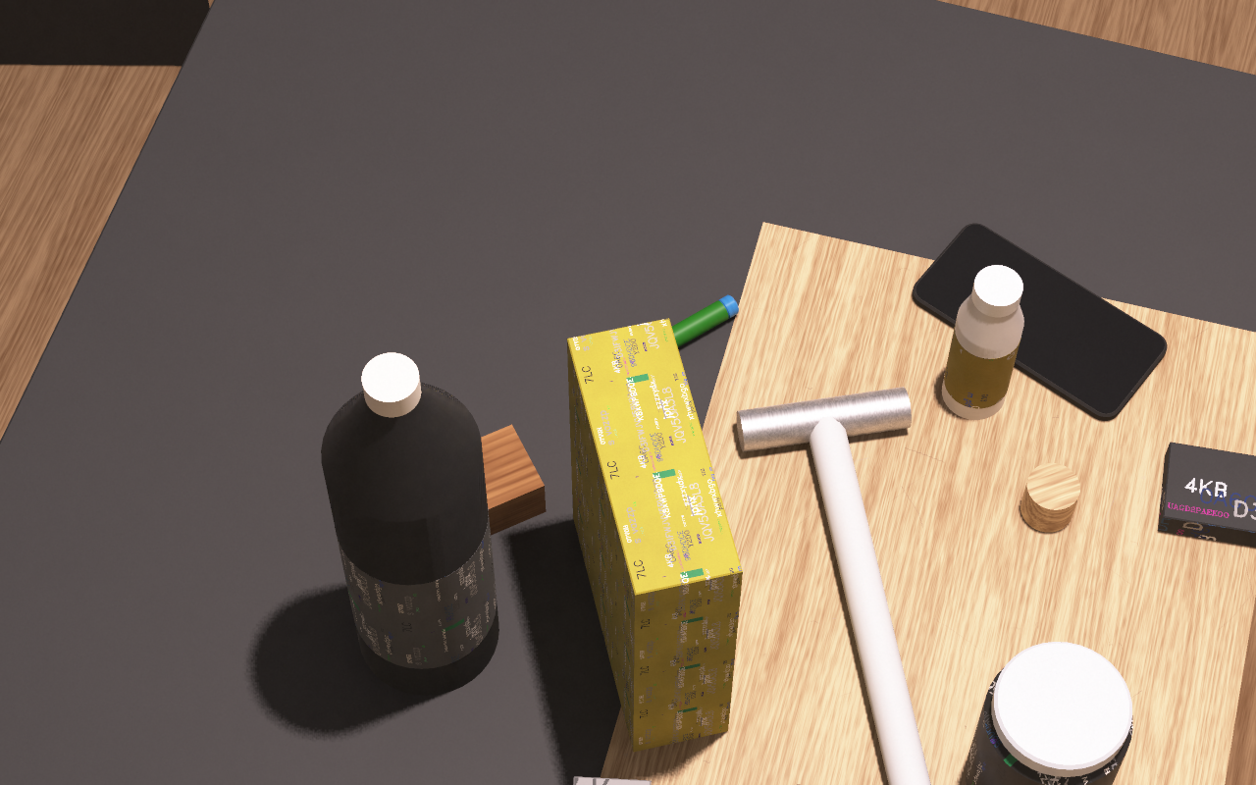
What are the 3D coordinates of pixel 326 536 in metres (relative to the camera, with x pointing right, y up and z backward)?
(-0.192, -0.092, -1.645)

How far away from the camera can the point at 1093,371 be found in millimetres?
1697

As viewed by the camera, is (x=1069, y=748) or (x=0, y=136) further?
(x=0, y=136)

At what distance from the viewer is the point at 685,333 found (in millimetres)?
1705

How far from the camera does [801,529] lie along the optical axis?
1647 mm

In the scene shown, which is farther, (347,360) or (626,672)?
(347,360)

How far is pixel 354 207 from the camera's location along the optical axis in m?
1.773

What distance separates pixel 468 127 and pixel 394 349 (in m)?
0.187

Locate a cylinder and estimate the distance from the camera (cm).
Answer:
(1050, 497), 162.4 cm

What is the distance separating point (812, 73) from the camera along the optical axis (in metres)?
1.832

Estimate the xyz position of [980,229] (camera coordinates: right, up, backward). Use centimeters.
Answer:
(24.0, 11.1, -175.3)

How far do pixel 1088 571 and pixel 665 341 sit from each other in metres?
0.351

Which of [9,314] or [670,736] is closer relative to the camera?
[670,736]

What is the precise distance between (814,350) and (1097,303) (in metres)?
0.192

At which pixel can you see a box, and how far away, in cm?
[653,534], 139.7 cm

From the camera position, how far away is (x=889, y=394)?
65.62 inches

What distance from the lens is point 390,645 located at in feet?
5.035

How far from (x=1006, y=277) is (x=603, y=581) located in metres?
0.312

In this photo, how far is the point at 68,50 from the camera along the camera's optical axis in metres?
2.807
